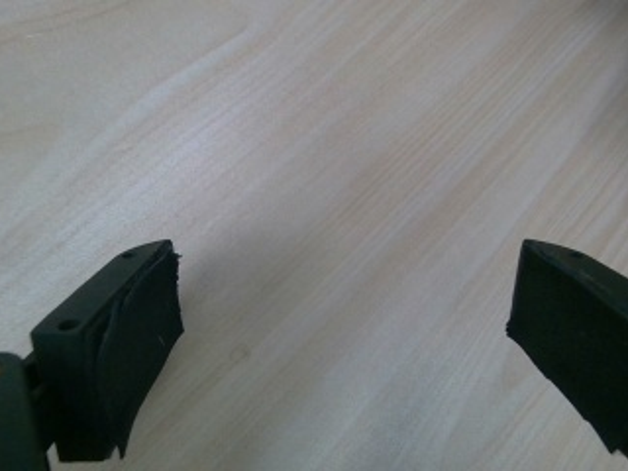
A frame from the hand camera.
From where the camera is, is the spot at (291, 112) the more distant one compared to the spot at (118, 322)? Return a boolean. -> true
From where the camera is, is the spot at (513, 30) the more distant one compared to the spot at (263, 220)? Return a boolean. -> true
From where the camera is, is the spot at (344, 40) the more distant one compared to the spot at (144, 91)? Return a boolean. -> true
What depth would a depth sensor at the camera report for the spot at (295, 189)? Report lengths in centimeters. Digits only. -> 14.4
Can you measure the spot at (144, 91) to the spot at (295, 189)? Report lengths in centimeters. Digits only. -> 5.7
